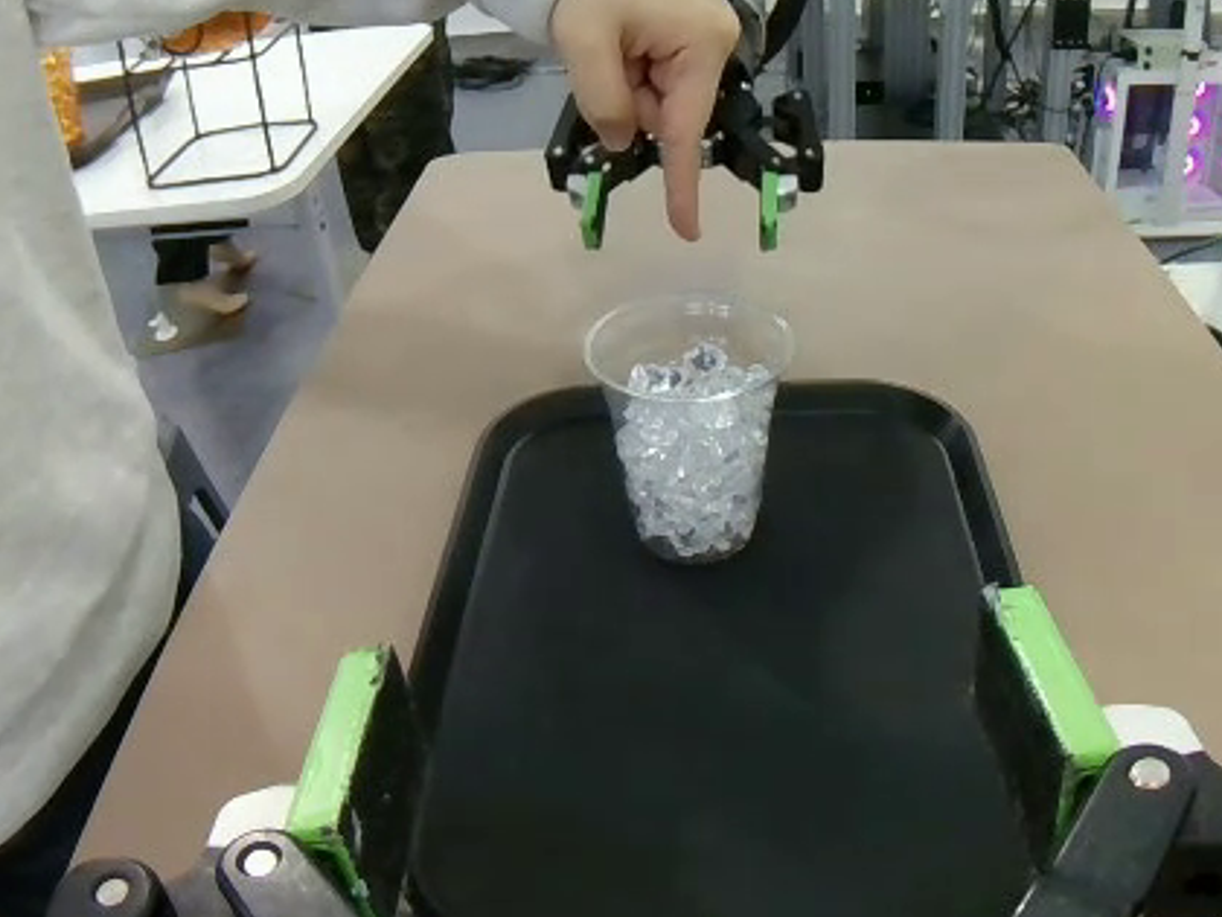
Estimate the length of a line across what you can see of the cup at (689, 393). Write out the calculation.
Physical size: about 12.5 cm
Endpoints: (689, 295), (689, 563)
Apparent size = 563 - 295 = 268 px
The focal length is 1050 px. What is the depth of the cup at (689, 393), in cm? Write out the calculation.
Distance from the camera = focal length * physical size / apparent size = 1050 * 12.5 / 268 = 49.0 cm
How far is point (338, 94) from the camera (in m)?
1.096
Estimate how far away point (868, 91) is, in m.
3.070
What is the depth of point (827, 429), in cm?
57.3
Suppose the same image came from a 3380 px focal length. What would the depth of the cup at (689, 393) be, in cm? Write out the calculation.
Distance from the camera = focal length * physical size / apparent size = 3380 * 12.5 / 268 = 157.6 cm
